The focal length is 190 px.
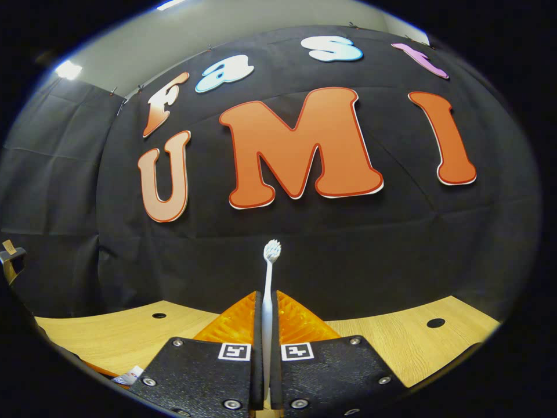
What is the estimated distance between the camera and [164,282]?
0.515 metres

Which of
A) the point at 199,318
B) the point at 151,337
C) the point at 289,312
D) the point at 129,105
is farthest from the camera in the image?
the point at 129,105

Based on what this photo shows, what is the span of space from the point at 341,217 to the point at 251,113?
12.99 inches

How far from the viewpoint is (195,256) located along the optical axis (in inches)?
18.27

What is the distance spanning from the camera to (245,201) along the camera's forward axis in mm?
403

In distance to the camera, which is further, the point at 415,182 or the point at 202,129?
the point at 202,129

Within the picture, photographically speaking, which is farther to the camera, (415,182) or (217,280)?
(217,280)

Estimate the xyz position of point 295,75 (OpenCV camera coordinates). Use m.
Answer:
(0.052, -0.380, 0.350)

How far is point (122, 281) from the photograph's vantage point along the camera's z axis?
1.434 ft

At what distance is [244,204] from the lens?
0.404m

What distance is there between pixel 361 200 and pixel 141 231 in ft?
2.248

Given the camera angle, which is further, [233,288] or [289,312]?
[233,288]

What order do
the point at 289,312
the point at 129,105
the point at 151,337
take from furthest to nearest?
the point at 129,105, the point at 151,337, the point at 289,312

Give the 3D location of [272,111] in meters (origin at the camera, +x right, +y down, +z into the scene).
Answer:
(-0.008, -0.248, 0.366)

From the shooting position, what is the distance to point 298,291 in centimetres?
39.9

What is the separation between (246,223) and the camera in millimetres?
411

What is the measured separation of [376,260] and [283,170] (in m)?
0.292

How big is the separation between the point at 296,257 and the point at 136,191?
59.7 cm

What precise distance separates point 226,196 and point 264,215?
4.12 inches

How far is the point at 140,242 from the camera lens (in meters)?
0.530

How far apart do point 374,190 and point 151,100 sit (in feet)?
2.824

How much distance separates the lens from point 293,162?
0.367 m

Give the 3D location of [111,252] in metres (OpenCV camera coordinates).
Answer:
(-0.583, 0.171, 0.433)
